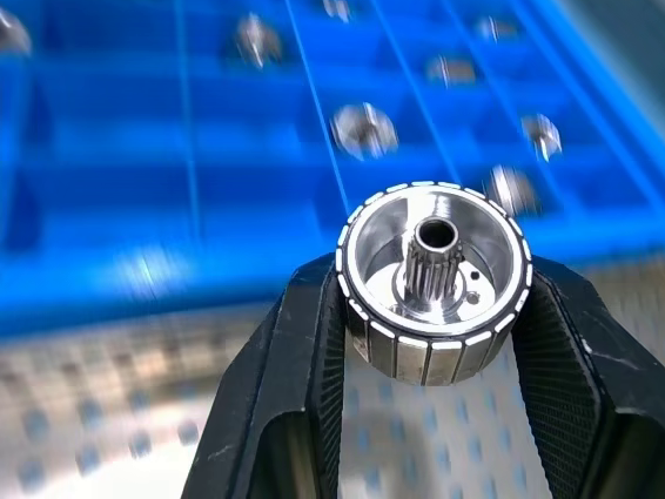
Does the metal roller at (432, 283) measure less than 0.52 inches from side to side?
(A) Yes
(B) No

B

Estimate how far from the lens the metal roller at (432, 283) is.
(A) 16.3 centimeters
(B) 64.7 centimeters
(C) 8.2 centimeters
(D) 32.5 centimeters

C

